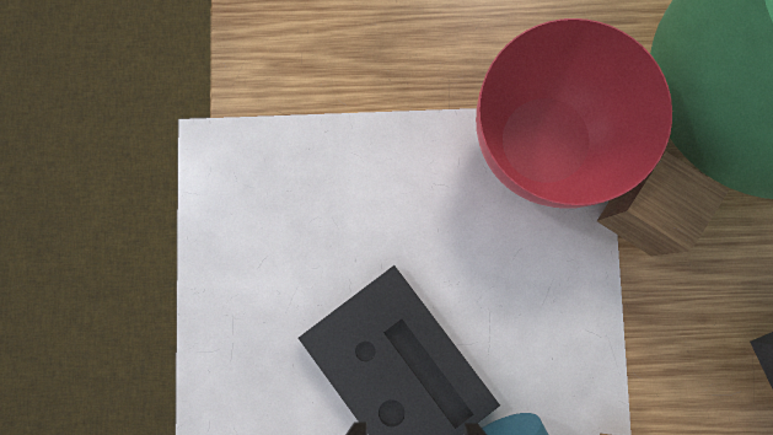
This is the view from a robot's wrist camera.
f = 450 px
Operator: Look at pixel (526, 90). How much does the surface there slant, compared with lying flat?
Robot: 44°
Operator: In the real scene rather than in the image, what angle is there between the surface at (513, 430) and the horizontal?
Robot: 90°
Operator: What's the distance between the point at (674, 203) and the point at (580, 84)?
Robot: 0.117 m
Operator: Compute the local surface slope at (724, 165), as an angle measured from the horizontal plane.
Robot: 82°
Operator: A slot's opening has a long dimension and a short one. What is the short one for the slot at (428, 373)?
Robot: 0.018 m
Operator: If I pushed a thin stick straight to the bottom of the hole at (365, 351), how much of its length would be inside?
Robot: 0.006 m
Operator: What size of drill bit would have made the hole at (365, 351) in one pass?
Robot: 0.015 m
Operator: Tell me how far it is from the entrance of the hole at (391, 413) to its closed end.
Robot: 0.008 m
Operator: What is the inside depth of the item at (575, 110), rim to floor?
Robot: 0.063 m
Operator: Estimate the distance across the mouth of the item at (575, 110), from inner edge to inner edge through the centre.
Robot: 0.127 m
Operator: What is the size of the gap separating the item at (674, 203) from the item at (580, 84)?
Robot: 0.006 m
